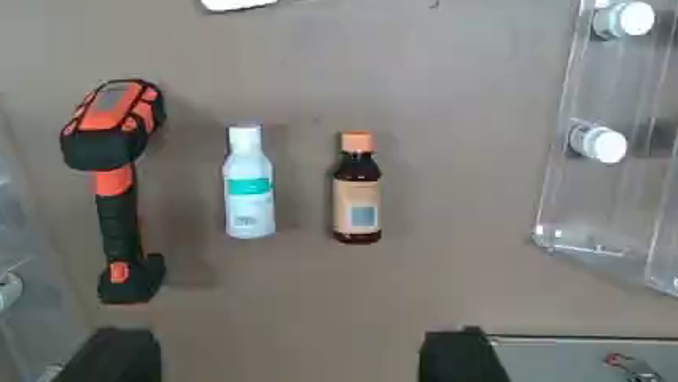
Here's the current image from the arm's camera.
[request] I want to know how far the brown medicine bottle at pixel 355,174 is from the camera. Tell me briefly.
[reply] That's 21.5 inches.
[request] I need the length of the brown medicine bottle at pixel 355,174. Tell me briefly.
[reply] I'd put the brown medicine bottle at pixel 355,174 at 3.9 inches.
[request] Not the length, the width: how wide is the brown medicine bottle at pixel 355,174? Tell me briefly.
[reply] The brown medicine bottle at pixel 355,174: about 1.6 inches.
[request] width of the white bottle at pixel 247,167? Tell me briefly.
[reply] I'd estimate 1.7 inches.
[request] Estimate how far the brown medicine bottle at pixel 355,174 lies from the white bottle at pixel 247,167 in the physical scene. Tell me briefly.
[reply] 3.8 inches or so.
